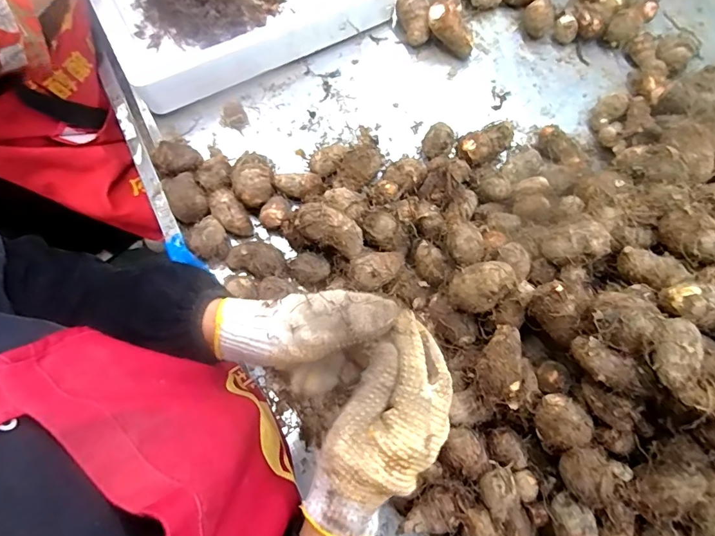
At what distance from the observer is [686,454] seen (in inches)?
14.11

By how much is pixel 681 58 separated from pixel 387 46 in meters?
0.42

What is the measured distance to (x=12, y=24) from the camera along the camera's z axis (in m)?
0.42

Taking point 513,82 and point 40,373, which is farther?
point 513,82

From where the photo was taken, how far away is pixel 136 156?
1.813 feet

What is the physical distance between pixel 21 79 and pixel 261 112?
28.0 centimetres

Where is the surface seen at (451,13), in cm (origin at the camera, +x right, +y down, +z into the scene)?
(12.8, -34.3, 56.7)

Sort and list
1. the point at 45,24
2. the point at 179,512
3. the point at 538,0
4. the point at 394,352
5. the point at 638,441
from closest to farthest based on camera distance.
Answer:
the point at 179,512, the point at 394,352, the point at 638,441, the point at 45,24, the point at 538,0

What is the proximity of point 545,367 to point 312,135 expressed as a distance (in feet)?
1.37

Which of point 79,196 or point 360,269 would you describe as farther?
point 79,196

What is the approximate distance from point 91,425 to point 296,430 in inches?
11.71

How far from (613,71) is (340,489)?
2.220ft

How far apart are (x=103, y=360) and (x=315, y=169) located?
0.35 m

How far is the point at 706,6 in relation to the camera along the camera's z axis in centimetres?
63.7

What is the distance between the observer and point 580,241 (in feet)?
1.32

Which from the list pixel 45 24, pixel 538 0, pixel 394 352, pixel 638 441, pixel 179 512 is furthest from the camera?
pixel 538 0

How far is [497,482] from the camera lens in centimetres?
39.3

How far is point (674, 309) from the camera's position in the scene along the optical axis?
359 mm

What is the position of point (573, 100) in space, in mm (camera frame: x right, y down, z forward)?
(315, -245, 606)

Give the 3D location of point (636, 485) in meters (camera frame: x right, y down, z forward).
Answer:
(0.256, 0.200, 0.380)

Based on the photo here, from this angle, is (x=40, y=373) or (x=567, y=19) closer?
(x=40, y=373)

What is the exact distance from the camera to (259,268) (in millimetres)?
511

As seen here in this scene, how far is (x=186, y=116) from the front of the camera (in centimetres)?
60.7
